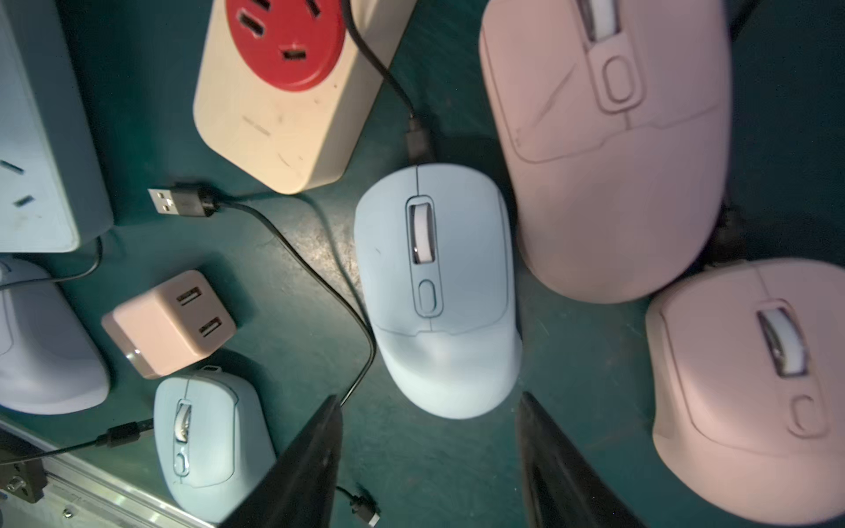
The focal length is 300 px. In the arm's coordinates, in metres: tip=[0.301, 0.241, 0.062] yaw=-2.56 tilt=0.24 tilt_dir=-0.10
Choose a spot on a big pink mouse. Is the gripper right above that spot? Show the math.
Big pink mouse: pixel (607, 151)
Where the gripper would land: (442, 388)
Error right in the image ≈ 0.043 m
Error up in the image ≈ 0.077 m
Image right, in the arm's axes = (cos(yaw), sin(yaw)) = (cos(-2.56), sin(-2.56)) = (-0.836, -0.549)
Image up, in the arm's axes = (-sin(yaw), cos(yaw)) = (0.549, -0.836)
Move = error right × image right + error up × image up = 0.043 × (-0.836, -0.549) + 0.077 × (0.549, -0.836) = (0.006, -0.088) m
New position = tip + move = (0.301, 0.241) + (0.006, -0.088) = (0.307, 0.153) m
Length of the move = √(0.006² + (-0.088)²) = 0.088 m
Lined up (within 0.02 m)? 0.088 ≥ 0.02, so no
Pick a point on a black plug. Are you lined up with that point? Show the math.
Black plug: pixel (419, 144)
Where the gripper would land: (442, 388)
Error right in the image ≈ -0.014 m
Error up in the image ≈ 0.079 m
Image right, in the arm's axes = (cos(yaw), sin(yaw)) = (cos(-2.56), sin(-2.56)) = (-0.836, -0.549)
Image up, in the arm's axes = (-sin(yaw), cos(yaw)) = (0.549, -0.836)
Move = error right × image right + error up × image up = -0.014 × (-0.836, -0.549) + 0.079 × (0.549, -0.836) = (0.055, -0.058) m
New position = tip + move = (0.301, 0.241) + (0.055, -0.058) = (0.356, 0.183) m
Length of the move = √(0.055² + (-0.058)²) = 0.080 m
Lined up (within 0.02 m)? 0.080 ≥ 0.02, so no
